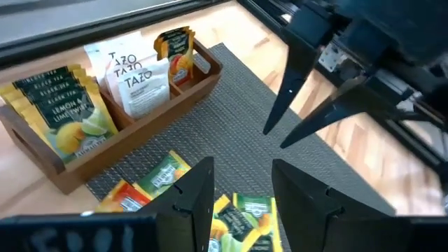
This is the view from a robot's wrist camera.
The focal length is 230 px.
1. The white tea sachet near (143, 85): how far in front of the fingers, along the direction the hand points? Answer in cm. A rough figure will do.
16 cm
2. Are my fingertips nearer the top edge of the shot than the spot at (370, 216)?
yes
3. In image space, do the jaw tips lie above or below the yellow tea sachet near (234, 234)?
above
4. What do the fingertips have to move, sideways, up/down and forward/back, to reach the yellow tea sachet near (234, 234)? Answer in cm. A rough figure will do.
left by 0 cm, down by 15 cm, forward by 11 cm
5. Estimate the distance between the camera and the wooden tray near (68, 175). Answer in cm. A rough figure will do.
19 cm
